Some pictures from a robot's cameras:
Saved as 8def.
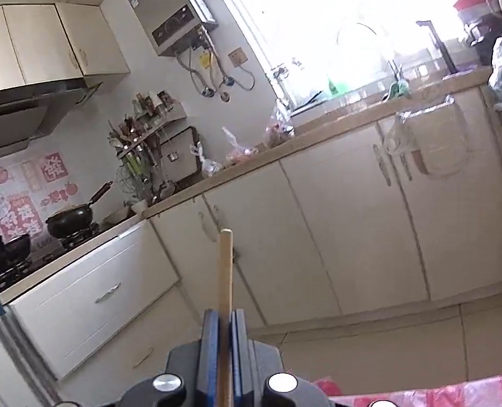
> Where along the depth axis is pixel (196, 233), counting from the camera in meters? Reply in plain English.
Somewhere near 1.40 meters.
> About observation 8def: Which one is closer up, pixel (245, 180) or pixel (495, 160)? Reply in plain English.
Pixel (495, 160), it seems.
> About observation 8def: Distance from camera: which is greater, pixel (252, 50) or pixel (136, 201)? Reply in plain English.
Farther: pixel (136, 201)
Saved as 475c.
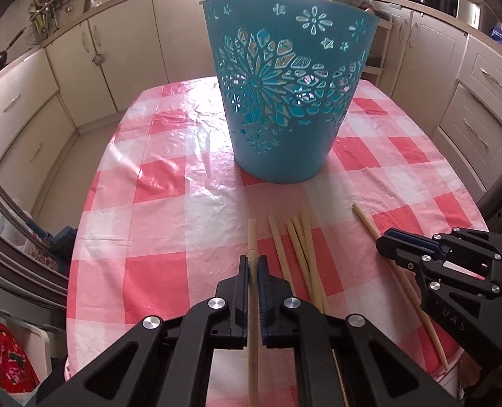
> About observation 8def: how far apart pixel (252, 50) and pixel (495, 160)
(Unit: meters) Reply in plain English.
approx 1.27 meters
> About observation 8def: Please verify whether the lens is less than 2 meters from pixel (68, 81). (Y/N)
Y.
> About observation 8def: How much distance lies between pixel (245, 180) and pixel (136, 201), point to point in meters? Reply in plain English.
About 1.01 meters.
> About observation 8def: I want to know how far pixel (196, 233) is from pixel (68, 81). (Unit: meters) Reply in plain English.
Just about 1.04 meters.
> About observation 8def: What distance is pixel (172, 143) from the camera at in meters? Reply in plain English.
1.86 meters.
